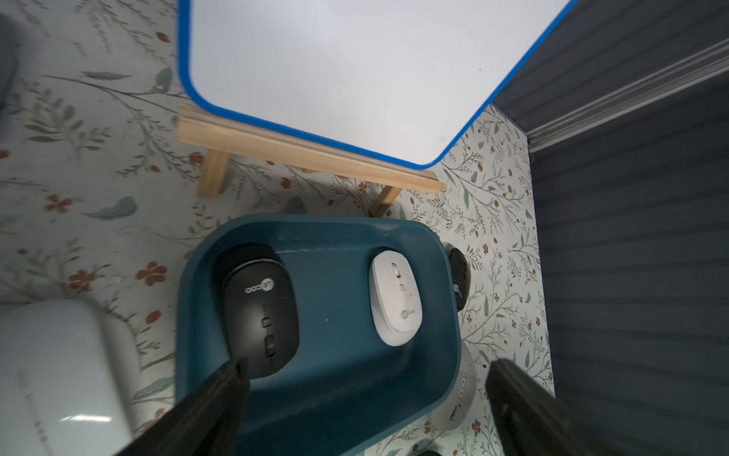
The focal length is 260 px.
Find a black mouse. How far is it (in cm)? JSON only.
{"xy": [251, 282], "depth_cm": 19.6}
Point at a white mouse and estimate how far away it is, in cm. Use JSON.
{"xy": [396, 306], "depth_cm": 27.2}
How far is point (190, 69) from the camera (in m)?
0.136
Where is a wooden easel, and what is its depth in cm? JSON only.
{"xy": [226, 136], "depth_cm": 15.4}
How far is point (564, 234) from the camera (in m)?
0.609
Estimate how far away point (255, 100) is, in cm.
15.9
